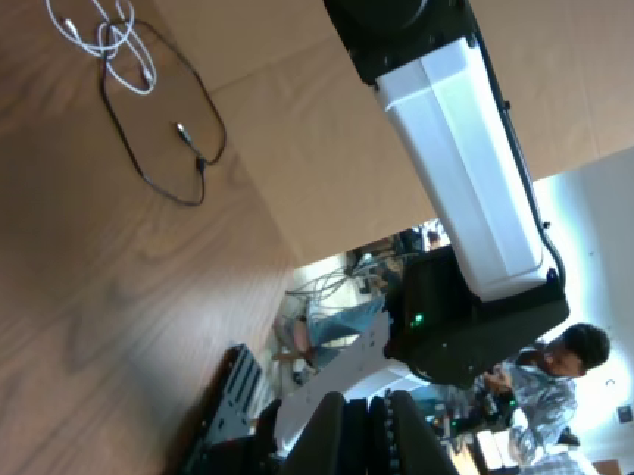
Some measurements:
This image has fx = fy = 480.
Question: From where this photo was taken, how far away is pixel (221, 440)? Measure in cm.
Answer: Pixel (221, 440) sits about 62.0cm away.

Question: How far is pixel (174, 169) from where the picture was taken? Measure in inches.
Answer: Approximately 29.9in.

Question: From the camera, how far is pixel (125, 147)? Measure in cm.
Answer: I'd say 67.2cm.

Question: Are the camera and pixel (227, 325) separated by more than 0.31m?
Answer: yes

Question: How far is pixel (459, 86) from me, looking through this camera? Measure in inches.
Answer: Its depth is about 9.2in.

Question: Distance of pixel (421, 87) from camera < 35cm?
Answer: yes

